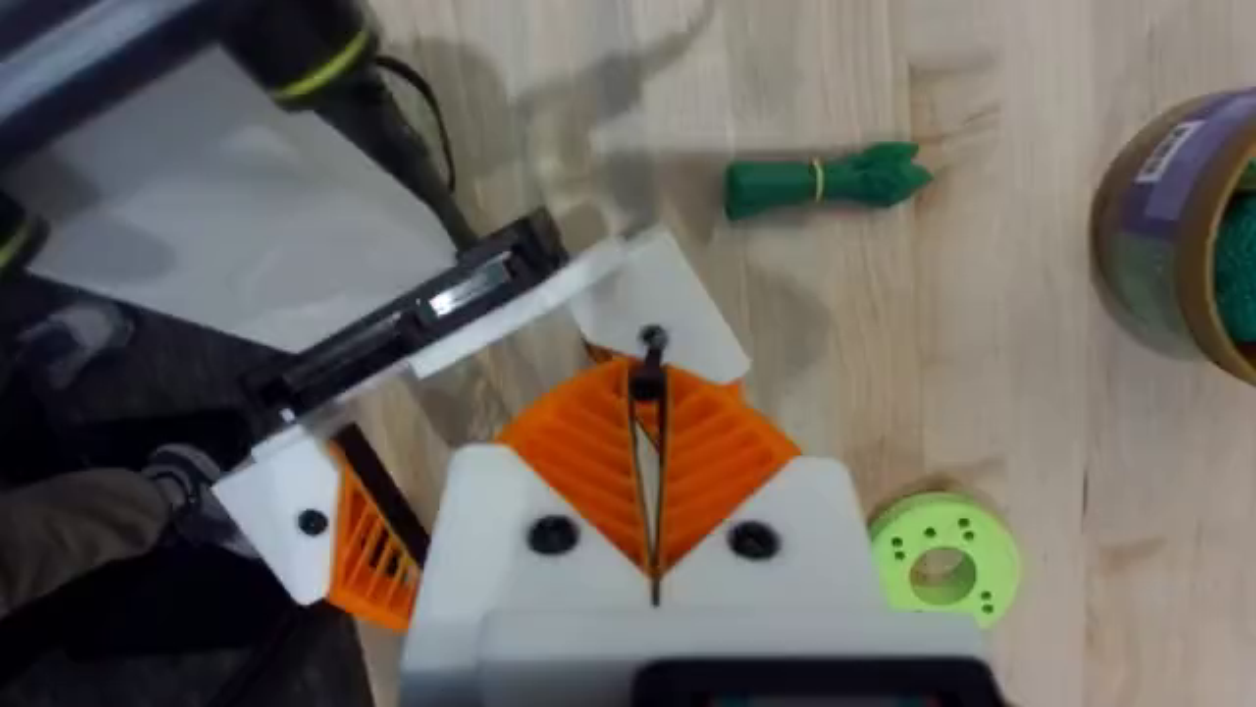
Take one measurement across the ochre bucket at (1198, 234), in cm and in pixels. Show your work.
True size ≈ 13.3 cm
Opposite edges: (1172, 108), (1172, 354)
Size in the image = 354 - 108 = 246 px
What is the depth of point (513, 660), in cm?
9.9
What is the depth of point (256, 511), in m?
0.239
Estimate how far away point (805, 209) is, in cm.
38.6
